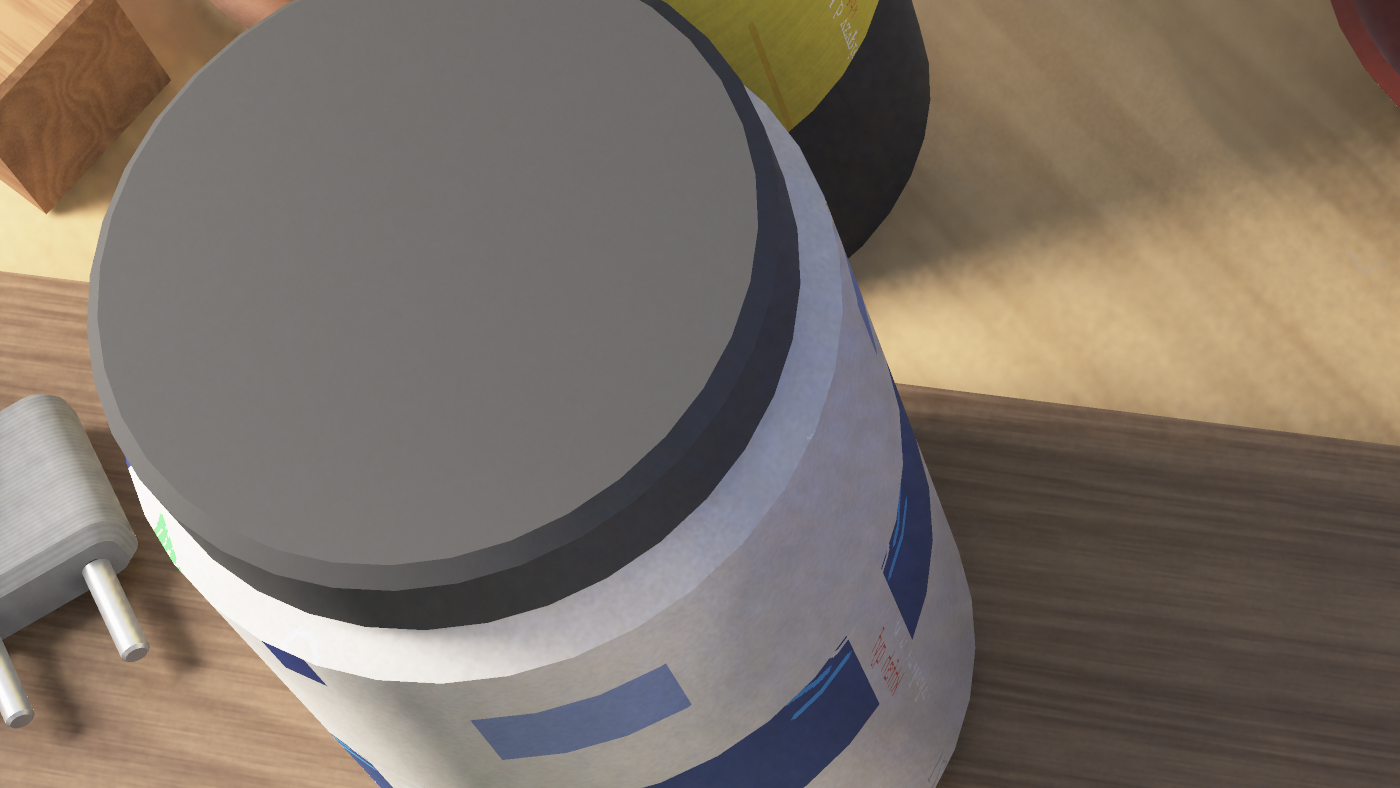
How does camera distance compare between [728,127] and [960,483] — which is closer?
[728,127]

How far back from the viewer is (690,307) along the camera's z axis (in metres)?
0.344

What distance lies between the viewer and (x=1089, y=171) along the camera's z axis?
0.489 meters

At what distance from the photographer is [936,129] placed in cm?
49.8

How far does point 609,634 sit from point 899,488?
58 mm

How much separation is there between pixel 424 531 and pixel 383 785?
8.2cm

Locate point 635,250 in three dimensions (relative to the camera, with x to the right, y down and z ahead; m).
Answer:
(-0.007, -0.015, 0.349)

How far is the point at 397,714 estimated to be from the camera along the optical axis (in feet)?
1.203

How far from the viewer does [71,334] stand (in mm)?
514

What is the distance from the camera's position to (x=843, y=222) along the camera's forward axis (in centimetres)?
48.4

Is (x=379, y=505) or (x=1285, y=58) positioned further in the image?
(x=1285, y=58)

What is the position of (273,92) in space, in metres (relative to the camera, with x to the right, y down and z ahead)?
(-0.047, -0.033, 0.367)

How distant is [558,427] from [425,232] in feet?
0.094

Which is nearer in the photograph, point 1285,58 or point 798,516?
point 798,516

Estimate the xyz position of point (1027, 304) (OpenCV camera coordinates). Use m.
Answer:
(0.047, -0.013, 0.482)

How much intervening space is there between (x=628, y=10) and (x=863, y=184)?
4.89 inches

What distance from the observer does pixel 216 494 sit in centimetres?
34.7

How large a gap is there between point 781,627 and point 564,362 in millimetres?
48

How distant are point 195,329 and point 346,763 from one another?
0.428 ft

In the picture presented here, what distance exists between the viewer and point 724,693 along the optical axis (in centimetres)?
37.6

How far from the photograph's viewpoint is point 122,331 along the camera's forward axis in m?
0.358
